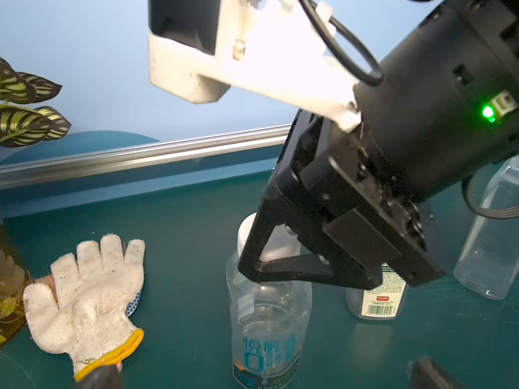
Robot, is the barcode-labelled bottle at (x=377, y=300) under 100mm from your finger tips?
Answer: Nope
How far is the blue-labelled bottle at (x=269, y=324) from my fingertips, in mm? Answer in a sentence.
Answer: The distance from the fingertips to the blue-labelled bottle at (x=269, y=324) is 111mm.
